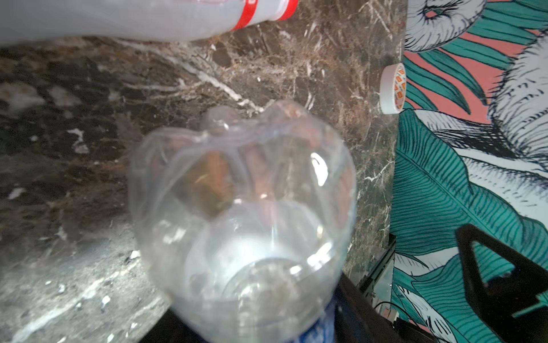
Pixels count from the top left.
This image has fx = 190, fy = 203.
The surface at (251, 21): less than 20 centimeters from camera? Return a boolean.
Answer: True
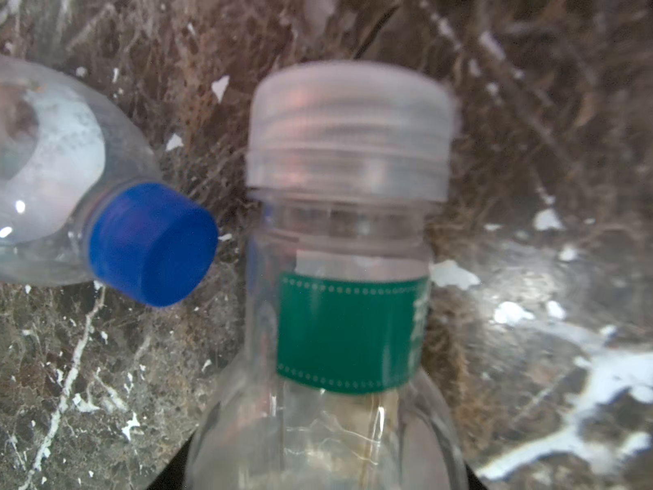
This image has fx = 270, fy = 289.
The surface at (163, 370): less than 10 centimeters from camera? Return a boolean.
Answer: False
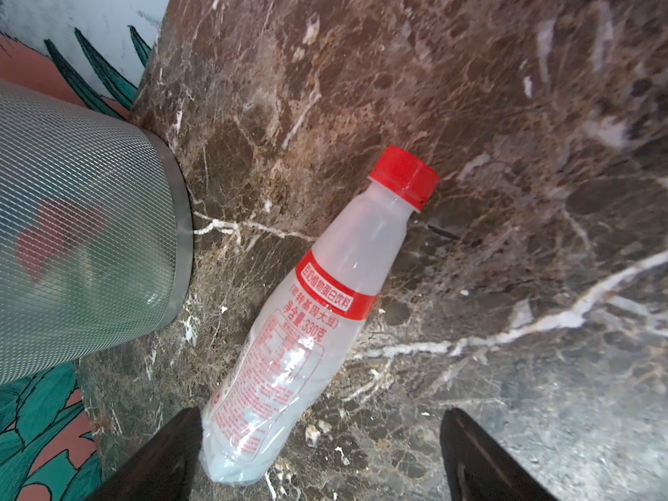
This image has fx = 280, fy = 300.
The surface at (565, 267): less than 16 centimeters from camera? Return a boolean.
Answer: True
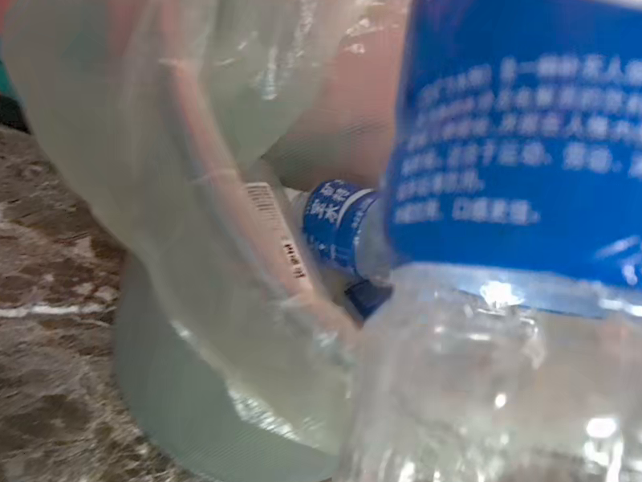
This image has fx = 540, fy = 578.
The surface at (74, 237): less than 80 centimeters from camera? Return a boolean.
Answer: True
